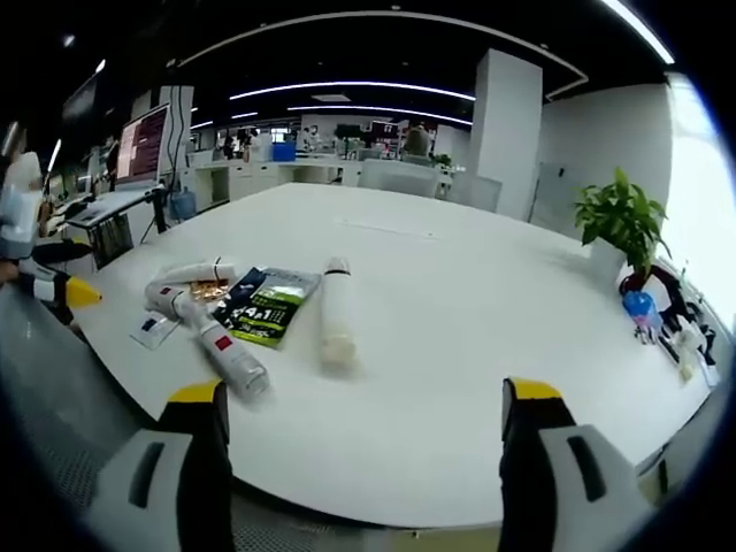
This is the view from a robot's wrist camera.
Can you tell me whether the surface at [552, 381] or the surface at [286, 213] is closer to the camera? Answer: the surface at [552, 381]
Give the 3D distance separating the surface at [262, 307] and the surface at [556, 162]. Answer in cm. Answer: 344.7 cm
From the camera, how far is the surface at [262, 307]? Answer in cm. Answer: 28.7 cm
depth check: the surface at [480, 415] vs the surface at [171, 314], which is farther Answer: the surface at [171, 314]
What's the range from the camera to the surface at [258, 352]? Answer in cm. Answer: 22.8 cm
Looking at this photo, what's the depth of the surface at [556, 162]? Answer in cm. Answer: 210.0 cm
